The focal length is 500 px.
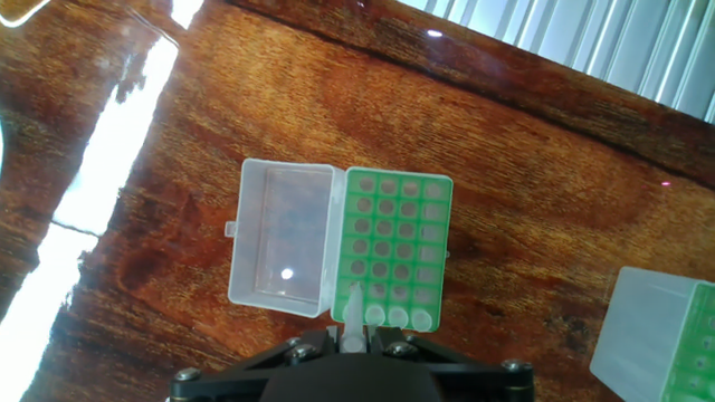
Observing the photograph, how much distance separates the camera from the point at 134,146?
20.99 inches

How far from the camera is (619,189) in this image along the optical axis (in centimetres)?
54.3

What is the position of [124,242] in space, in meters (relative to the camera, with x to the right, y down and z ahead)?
(-0.249, 0.049, 0.533)

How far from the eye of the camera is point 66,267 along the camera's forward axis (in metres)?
0.53

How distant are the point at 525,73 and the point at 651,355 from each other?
0.30 meters

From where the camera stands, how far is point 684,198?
544mm

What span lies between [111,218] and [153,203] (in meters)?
0.05

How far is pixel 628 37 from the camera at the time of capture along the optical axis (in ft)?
1.80

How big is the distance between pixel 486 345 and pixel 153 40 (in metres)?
0.48

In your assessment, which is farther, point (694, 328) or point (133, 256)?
point (133, 256)

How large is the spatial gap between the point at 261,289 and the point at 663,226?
426 mm

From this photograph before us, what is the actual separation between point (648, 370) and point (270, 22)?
492 mm

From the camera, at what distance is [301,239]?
50.1 centimetres

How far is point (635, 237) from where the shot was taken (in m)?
0.54

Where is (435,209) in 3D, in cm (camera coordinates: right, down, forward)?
(5.9, 1.0, 40.1)

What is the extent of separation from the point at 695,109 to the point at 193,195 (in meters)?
0.55

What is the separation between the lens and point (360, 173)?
0.40 m

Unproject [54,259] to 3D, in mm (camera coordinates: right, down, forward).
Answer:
(-322, 66, 532)

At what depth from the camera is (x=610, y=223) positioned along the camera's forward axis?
543mm

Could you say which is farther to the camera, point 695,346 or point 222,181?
point 222,181
